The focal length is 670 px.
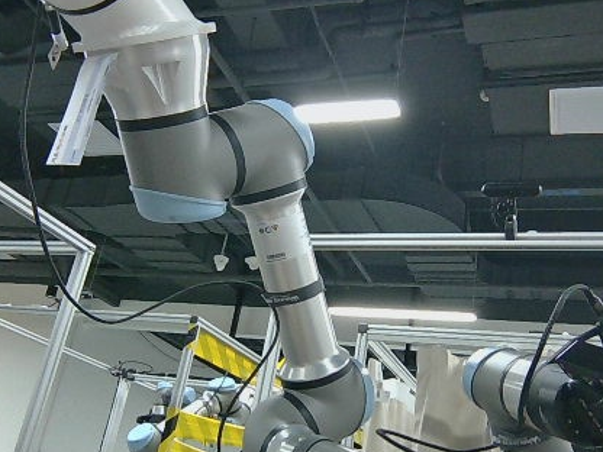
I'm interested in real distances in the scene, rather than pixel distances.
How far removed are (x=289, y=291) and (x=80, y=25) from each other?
1.473 feet

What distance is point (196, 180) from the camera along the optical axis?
0.85 meters

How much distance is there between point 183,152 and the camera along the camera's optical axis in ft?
2.73

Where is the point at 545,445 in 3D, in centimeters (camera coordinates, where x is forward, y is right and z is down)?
(77.2, 28.9, 26.0)

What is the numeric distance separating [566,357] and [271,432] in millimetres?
439

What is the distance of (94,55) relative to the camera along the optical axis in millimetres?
774

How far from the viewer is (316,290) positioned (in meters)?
1.00

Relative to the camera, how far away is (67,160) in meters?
0.73

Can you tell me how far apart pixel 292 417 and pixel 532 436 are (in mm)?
347

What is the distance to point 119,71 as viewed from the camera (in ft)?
2.56

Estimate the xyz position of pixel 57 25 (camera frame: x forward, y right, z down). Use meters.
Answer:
(0.824, -0.291, -0.239)

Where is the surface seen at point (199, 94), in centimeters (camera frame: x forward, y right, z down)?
(84.1, -12.6, -16.1)

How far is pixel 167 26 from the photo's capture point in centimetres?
77.4

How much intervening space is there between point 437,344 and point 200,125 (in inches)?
55.79

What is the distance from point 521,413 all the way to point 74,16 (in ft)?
2.13

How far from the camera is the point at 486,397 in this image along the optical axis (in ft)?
2.63

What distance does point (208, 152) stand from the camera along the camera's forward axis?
0.85 m
